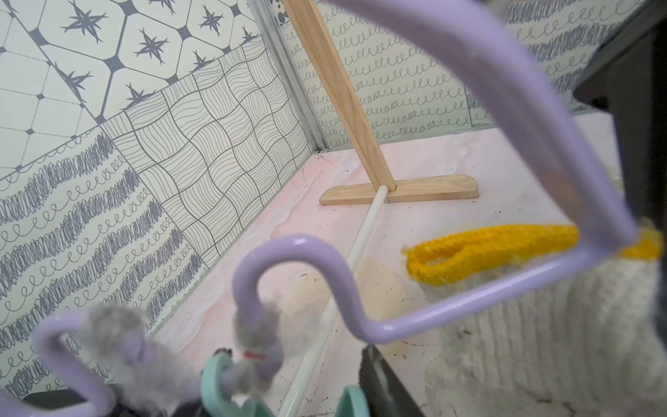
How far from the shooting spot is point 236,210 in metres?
0.550

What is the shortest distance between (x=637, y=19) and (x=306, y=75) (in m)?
0.606

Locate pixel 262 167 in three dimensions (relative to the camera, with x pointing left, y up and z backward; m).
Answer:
(0.156, 0.082, -0.603)

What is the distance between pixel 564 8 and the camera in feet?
1.368

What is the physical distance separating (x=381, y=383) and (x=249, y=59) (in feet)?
2.055

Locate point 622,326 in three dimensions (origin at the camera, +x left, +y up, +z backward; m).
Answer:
(-0.069, -0.026, -0.082)

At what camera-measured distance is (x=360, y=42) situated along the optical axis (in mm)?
552

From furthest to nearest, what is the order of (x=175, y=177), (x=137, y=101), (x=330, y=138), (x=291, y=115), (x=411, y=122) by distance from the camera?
(x=330, y=138) → (x=291, y=115) → (x=411, y=122) → (x=175, y=177) → (x=137, y=101)

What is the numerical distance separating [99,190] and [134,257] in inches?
4.10

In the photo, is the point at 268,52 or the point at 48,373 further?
the point at 268,52

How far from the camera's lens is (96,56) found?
359mm

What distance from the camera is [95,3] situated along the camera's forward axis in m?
0.357

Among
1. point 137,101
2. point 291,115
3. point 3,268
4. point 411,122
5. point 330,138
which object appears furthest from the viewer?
point 330,138

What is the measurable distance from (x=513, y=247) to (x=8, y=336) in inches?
19.36

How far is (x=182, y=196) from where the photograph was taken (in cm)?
46.1

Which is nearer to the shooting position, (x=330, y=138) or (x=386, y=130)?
(x=386, y=130)

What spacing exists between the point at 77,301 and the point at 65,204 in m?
0.121

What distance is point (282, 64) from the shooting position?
24.88 inches

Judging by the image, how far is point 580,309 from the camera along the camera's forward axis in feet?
0.291

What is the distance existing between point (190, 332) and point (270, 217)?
222 millimetres

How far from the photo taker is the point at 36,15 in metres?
0.308

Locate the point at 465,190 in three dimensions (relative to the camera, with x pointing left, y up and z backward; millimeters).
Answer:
(-151, 21, -366)
